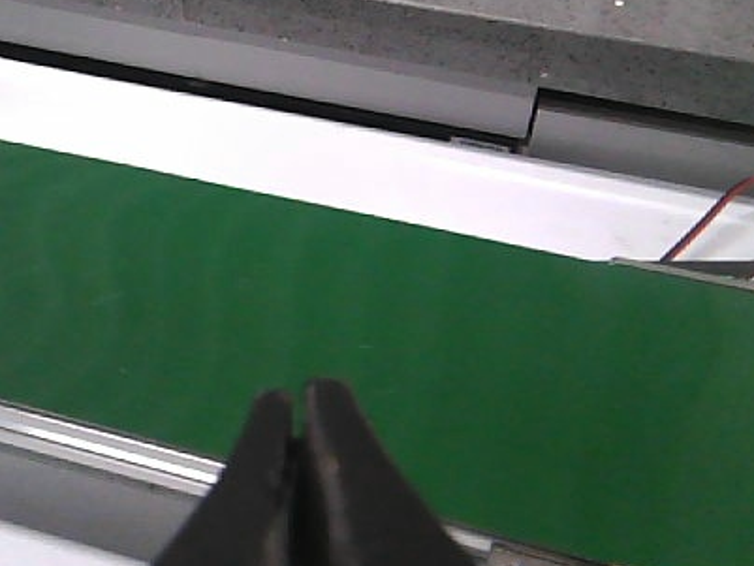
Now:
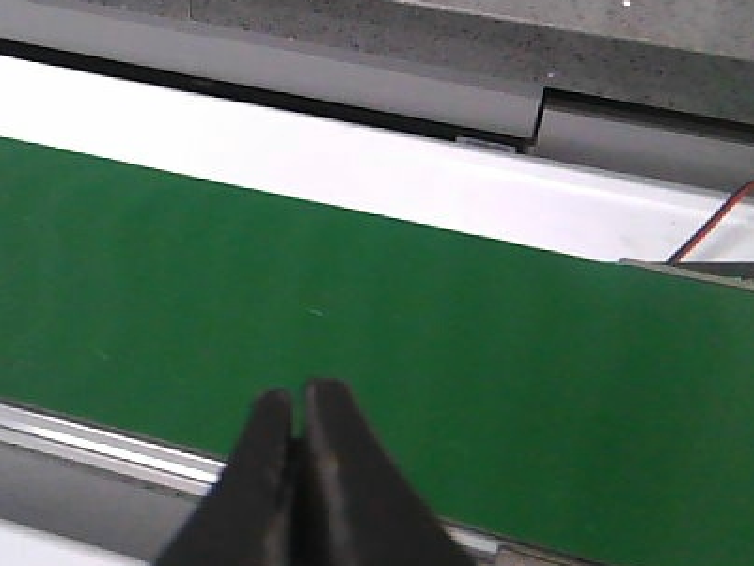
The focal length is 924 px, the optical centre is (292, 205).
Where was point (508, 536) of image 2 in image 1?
[503, 535]
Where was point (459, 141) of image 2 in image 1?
[453, 142]
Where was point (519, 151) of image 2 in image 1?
[513, 151]
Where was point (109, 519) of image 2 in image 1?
[104, 520]
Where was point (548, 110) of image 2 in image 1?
[541, 110]
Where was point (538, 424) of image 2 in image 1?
[531, 422]
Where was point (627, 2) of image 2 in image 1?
[619, 2]
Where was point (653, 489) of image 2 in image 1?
[646, 487]
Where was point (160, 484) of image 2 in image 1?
[159, 484]
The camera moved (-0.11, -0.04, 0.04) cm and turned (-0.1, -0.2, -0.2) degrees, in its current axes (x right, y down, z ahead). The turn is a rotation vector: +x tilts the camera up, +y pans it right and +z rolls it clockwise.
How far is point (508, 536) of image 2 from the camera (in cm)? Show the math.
Match in image 1: (503, 535)
Lens distortion: small
With the camera's turn undone = (503, 535) rotated by (0.1, 0.2, 0.2) degrees = (505, 534)
Parallax in x = 505 - 508 = -3 px, too small to triangulate
Depth ≈ 29.0 cm
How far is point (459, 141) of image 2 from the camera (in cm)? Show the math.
Match in image 1: (453, 142)
Lens distortion: small
With the camera's turn undone = (453, 142) rotated by (0.1, 0.2, 0.2) degrees = (457, 141)
Parallax in x = 457 - 459 = -2 px, too small to triangulate
Depth ≈ 60.4 cm
